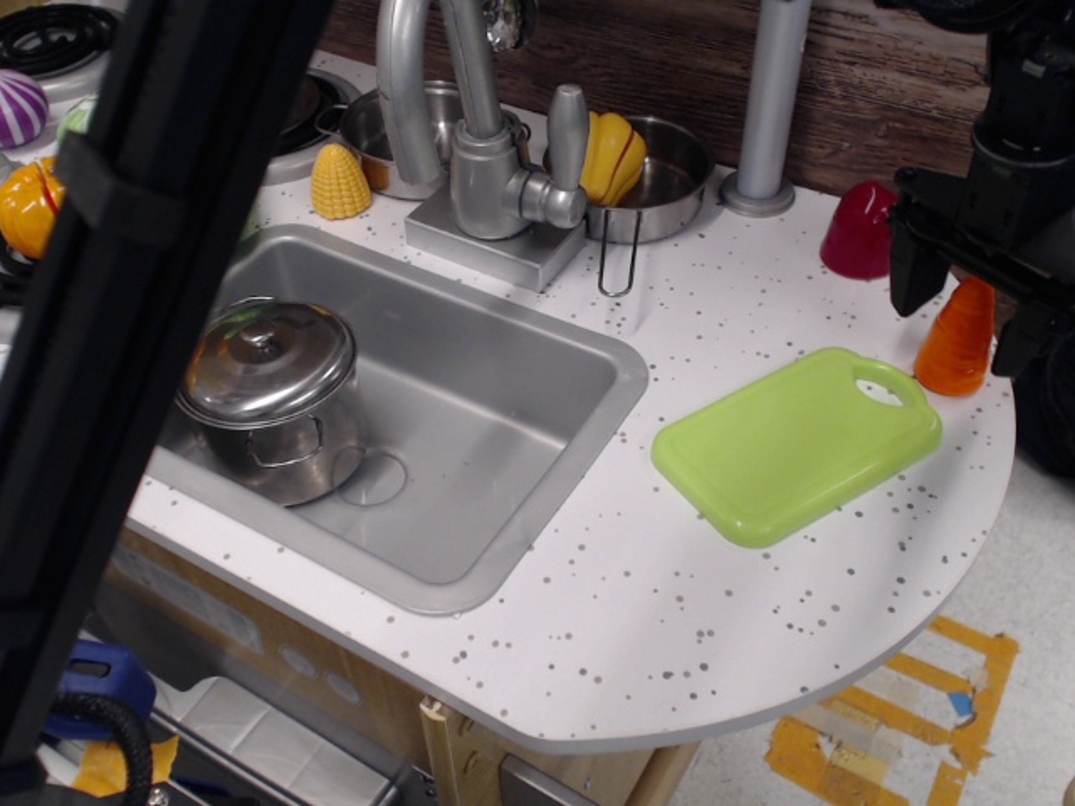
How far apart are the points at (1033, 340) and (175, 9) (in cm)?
38.5
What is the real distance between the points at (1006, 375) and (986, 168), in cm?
9.7
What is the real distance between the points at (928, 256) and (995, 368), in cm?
5.9
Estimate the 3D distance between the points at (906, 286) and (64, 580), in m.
0.401
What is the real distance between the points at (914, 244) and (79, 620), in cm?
38.7
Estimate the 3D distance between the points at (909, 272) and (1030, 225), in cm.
6.2
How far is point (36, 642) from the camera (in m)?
0.181
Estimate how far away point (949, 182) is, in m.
0.451
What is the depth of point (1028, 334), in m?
0.428
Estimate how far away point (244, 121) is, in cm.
15.4
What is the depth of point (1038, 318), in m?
0.419
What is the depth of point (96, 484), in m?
0.172
